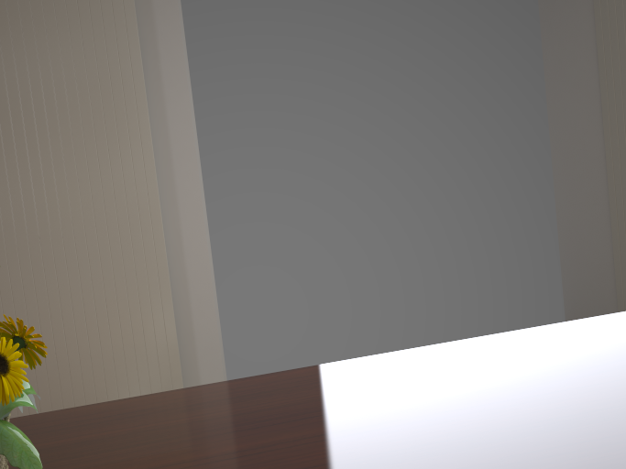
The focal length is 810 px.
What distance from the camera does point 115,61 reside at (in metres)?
3.63

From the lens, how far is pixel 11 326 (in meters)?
1.04

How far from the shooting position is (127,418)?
1244 millimetres

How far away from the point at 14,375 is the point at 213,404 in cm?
41

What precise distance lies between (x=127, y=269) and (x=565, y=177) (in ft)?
7.45

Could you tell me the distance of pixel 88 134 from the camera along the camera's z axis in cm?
362

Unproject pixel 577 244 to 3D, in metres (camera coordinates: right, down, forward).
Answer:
(1.35, 0.05, 4.24)

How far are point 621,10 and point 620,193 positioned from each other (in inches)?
32.4

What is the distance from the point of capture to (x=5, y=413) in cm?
93

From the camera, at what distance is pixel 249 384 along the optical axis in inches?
53.5

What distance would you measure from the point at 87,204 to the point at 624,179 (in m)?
2.46

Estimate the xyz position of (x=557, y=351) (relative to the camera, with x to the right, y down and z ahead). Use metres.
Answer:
(0.40, 0.19, 1.38)

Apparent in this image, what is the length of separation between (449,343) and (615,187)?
8.76 ft

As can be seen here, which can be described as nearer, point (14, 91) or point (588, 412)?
point (588, 412)

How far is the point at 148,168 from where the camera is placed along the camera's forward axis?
371cm

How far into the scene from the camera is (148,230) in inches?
147

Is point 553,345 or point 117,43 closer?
point 553,345

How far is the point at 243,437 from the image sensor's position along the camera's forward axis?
1.11 meters

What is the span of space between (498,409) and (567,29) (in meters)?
3.34

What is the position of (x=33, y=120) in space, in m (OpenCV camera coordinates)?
(-1.25, -0.51, 3.55)

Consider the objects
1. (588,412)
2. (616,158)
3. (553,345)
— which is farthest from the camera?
(616,158)

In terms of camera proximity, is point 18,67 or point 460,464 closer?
point 460,464

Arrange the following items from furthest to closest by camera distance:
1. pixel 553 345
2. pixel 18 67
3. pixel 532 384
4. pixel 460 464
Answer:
pixel 18 67 > pixel 553 345 > pixel 532 384 > pixel 460 464
